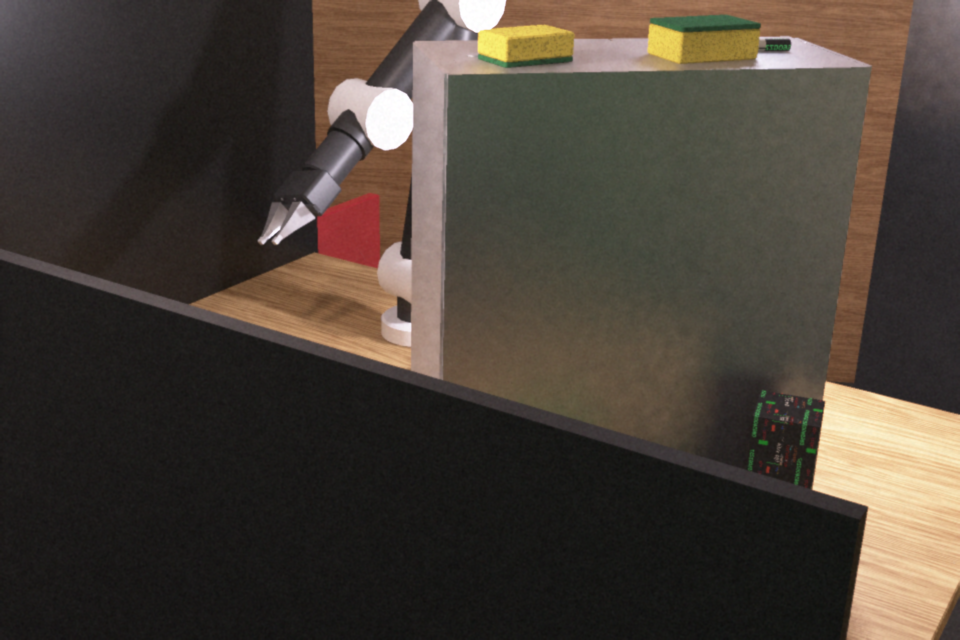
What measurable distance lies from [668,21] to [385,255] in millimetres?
809

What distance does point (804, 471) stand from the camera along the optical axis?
143.7 cm

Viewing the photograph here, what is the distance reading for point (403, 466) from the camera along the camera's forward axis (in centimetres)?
100.3

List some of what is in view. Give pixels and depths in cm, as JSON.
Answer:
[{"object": "sponge", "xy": [525, 46], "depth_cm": 132.1}]

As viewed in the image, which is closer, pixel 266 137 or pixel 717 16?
pixel 717 16

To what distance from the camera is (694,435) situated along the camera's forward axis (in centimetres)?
151.6

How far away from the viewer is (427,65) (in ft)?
4.485

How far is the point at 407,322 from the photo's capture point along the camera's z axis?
2070 mm

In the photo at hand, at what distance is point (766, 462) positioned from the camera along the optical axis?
4.752 ft

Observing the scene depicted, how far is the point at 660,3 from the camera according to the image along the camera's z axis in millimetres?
3773

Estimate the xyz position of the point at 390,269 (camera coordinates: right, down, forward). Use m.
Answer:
(-0.148, -0.083, 2.053)

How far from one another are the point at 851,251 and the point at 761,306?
2.676 m

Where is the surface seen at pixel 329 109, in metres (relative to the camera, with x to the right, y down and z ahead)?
(-0.238, -0.333, 1.968)

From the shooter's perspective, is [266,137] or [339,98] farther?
[266,137]

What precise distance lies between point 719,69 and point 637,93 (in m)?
0.095

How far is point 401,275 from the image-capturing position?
203.3cm

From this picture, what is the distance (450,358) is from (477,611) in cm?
43.9

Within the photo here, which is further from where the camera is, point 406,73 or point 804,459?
point 406,73
